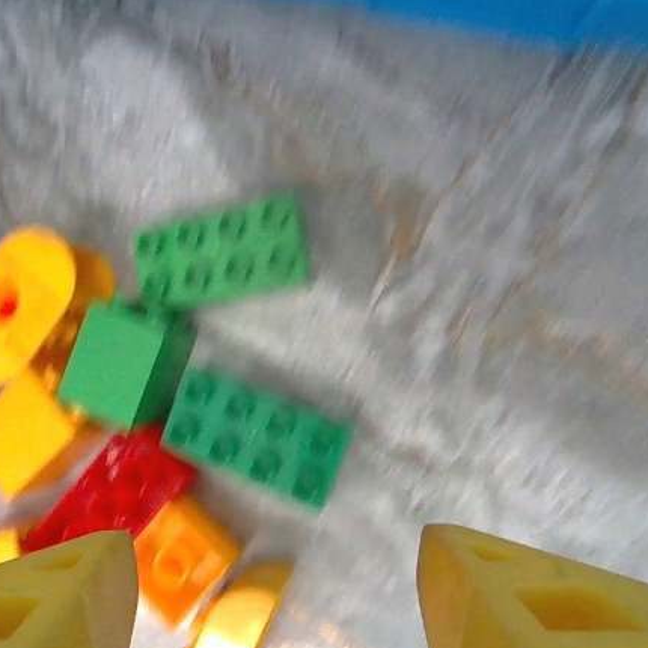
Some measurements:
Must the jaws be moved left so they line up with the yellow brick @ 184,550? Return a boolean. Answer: true
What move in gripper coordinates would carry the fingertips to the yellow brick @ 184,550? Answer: left by 3.2 cm, down by 8.8 cm and forward by 8.7 cm
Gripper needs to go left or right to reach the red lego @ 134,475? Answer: left
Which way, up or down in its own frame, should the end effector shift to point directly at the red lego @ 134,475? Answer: down
